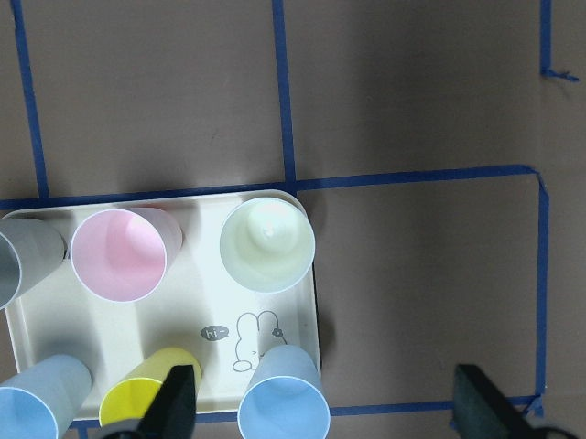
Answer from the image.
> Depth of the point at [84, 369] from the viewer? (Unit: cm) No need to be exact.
43 centimeters
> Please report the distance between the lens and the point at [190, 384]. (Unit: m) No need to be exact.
0.14 meters
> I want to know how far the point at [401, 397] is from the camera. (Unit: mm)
438 millimeters
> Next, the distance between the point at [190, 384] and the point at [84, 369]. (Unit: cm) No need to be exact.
35 centimeters
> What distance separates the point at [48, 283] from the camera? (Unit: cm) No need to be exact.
42 centimeters
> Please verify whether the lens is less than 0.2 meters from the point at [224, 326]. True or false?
false
